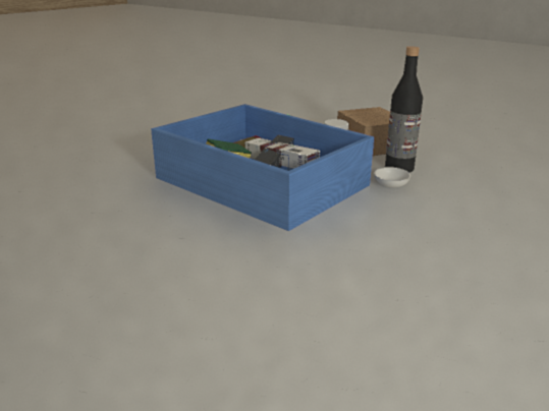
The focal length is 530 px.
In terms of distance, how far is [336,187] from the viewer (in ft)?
3.69

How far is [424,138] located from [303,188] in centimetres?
67.9

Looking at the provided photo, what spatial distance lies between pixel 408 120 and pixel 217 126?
0.48m

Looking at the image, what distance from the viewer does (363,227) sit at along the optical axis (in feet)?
3.44

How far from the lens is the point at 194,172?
45.97 inches

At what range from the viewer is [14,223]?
106.5 centimetres

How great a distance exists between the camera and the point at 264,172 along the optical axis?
1024mm

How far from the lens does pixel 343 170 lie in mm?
1126

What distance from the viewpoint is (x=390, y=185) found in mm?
1206

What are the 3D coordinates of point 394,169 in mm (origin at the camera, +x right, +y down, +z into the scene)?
(292, -88, 1266)

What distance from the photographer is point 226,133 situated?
4.551 ft

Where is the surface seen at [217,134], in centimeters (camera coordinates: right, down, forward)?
(-14.2, -17.9, 136.3)

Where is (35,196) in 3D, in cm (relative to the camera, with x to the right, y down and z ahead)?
(-50.1, -1.8, 117.4)

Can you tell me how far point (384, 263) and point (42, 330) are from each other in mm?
542

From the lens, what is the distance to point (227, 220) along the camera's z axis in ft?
3.53

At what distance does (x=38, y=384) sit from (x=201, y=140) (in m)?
0.76

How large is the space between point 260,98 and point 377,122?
0.67 m

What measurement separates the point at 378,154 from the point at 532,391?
0.86 metres
